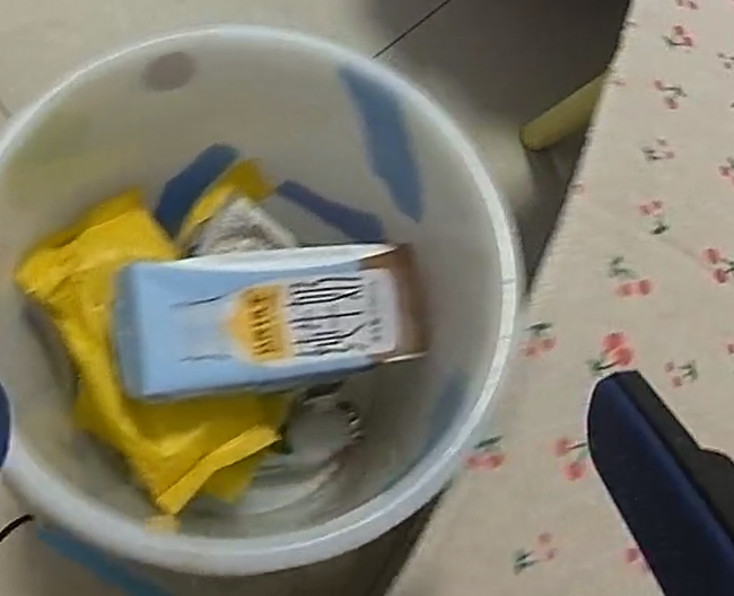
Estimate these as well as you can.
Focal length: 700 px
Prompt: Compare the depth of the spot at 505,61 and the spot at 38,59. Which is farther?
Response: the spot at 505,61

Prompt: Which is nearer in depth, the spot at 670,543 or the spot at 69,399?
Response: the spot at 670,543

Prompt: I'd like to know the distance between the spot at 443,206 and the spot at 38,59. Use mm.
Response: 464 mm

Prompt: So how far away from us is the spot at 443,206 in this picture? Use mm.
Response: 254 mm

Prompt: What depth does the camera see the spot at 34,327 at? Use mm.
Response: 259 mm

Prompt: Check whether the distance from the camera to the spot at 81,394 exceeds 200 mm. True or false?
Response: true

